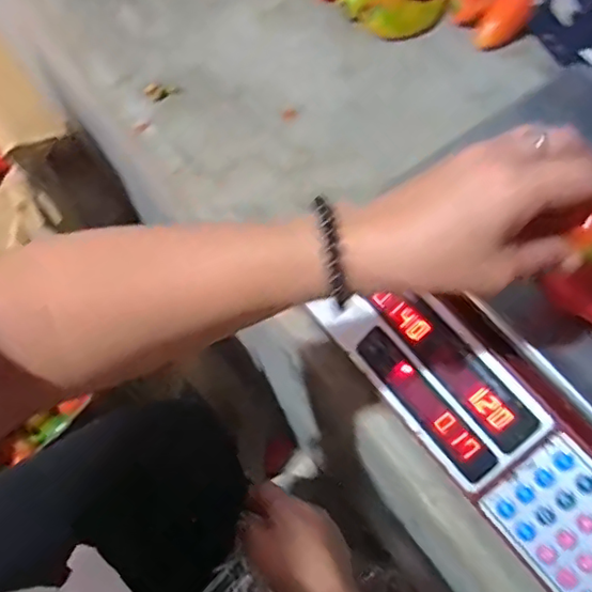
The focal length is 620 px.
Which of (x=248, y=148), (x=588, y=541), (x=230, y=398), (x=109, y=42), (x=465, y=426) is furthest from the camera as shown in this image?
(x=230, y=398)

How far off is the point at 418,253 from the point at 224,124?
1.380 ft

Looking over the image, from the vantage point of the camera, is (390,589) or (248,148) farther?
(390,589)

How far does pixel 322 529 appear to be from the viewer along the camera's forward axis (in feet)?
1.475

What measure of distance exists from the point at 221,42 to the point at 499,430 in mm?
523

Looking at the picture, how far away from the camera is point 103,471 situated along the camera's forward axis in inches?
18.25

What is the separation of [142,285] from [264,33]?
509 millimetres

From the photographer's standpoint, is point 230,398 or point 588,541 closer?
point 588,541

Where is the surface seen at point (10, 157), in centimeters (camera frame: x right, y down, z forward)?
(-36.2, -17.4, 82.2)

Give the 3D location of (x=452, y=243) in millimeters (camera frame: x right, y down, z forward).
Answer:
(74, -25, 289)

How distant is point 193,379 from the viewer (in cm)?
94.2

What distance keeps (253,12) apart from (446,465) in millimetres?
553

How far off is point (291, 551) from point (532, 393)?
0.202m

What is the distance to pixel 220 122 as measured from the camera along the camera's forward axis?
662 mm

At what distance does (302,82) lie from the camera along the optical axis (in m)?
0.678

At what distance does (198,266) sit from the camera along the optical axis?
0.307 meters

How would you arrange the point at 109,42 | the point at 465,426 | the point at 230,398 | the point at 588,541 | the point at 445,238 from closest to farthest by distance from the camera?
the point at 445,238
the point at 588,541
the point at 465,426
the point at 109,42
the point at 230,398

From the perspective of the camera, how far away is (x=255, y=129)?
64.6cm

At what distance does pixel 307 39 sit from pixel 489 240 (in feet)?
1.641

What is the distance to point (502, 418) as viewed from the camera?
1.398ft

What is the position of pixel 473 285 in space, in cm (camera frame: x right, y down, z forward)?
(8.6, -0.5, 29.6)

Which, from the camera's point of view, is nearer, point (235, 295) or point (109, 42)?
point (235, 295)

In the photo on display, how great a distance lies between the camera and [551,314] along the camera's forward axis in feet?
1.355
